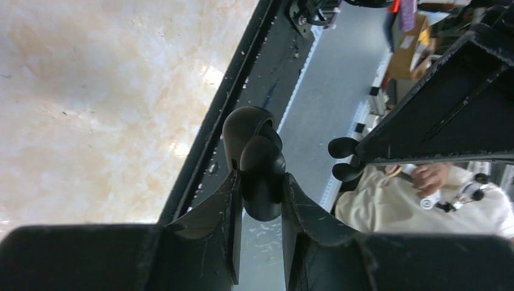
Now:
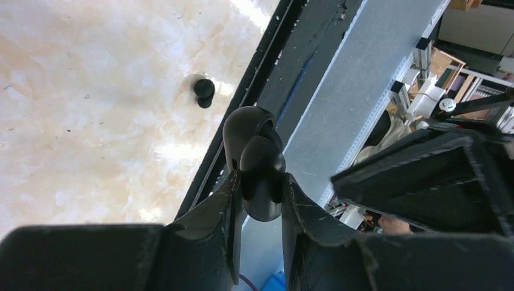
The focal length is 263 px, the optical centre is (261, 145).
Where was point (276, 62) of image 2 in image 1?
[244, 86]
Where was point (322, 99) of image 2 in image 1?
[290, 128]
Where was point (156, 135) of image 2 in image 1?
[139, 134]
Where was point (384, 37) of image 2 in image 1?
[337, 81]
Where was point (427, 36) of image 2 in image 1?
[377, 86]
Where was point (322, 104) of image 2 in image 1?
[290, 133]
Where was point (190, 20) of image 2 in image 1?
[170, 39]
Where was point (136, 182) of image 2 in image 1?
[117, 179]
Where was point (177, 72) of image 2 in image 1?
[160, 79]
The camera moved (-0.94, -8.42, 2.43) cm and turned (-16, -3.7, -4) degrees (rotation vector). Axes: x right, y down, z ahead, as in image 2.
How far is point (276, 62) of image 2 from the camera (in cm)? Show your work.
Match in image 1: (244, 86)
Lens distortion: small
With the camera's turn undone = (244, 86) rotated by (16, 3.7, 4) degrees = (268, 1)
Disparity in y = 1 - 62 = -61 px
Pixels from centre = 1 - 145 = -144 px
Depth = (focal length * move down - pixels from centre * move ahead) / disparity = (263 * (-8.42) - (-144) * 2.43) / (-61) = (-2214.46 - (-349.92)) / (-61) = -1864.54 / (-61) = 30.6 cm
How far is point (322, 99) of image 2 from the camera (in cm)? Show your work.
Match in image 1: (290, 128)
Lens distortion: small
With the camera's turn undone = (290, 128) rotated by (16, 3.7, 4) degrees = (314, 53)
Disparity in y = 53 - 99 = -46 px
Pixels from centre = 53 - 145 = -92 px
Depth = (focal length * move down - pixels from centre * move ahead) / disparity = (263 * (-8.42) - (-92) * 2.43) / (-46) = (-2214.46 - (-223.56)) / (-46) = -1990.9 / (-46) = 43.3 cm
